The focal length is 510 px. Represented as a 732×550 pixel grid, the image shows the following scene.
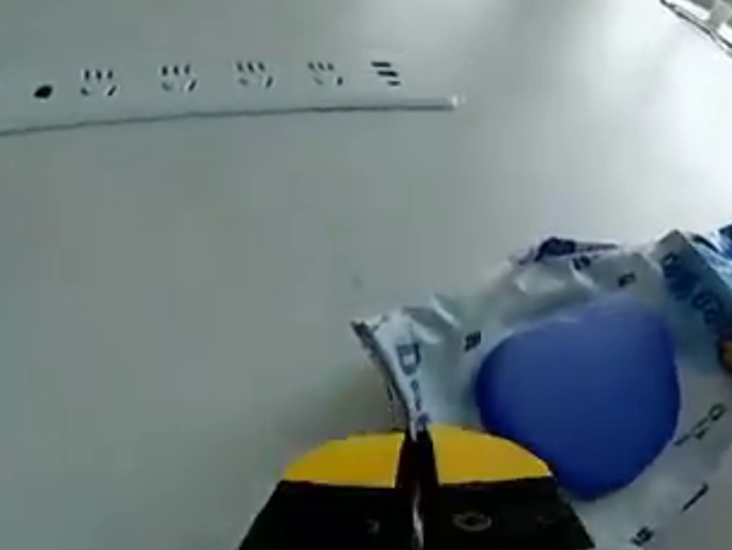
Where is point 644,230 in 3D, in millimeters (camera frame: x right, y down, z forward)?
(172, -24, 277)

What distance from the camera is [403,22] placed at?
0.347 metres

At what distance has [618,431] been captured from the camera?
6.30 inches

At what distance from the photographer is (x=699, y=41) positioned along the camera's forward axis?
0.786 metres

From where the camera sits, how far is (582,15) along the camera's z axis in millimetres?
536

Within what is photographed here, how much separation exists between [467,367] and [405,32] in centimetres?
27.6

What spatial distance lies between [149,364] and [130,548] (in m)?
0.060

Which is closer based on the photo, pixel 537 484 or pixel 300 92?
pixel 537 484

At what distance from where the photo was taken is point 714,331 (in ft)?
0.672

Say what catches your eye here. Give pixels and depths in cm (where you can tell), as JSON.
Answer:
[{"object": "clear plastic pouch", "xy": [560, 367]}, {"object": "white power strip", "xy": [190, 92], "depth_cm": 23.1}]

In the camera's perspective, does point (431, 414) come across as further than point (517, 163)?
No

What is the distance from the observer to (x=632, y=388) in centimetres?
17.4

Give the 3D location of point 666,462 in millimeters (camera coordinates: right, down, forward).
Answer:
(117, 80, 167)

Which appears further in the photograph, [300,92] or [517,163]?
[517,163]

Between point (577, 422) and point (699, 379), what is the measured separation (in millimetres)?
92

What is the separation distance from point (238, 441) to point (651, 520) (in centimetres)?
14.6

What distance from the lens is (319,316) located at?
7.14 inches

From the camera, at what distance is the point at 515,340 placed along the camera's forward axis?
6.53 inches
